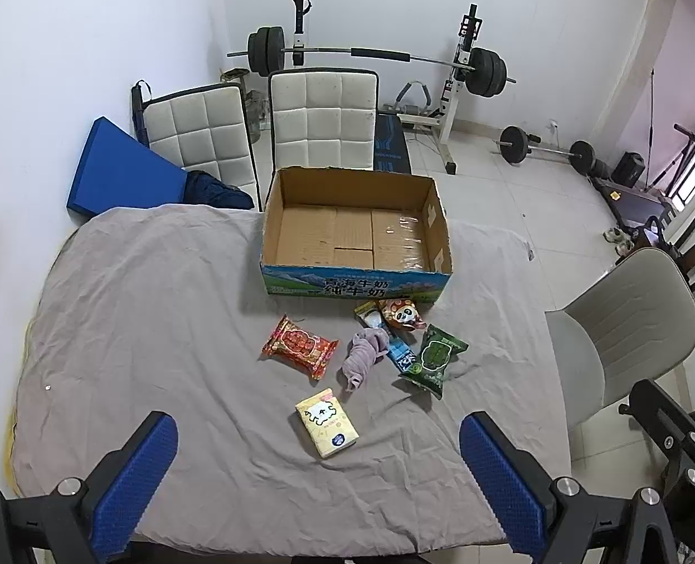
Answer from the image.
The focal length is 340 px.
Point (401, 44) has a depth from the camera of 1.81 m.
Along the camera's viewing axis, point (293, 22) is 1.67 m out.
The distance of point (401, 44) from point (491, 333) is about 2.02 m.
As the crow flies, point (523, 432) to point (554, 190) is 2.28 m.
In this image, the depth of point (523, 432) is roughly 0.51 m.
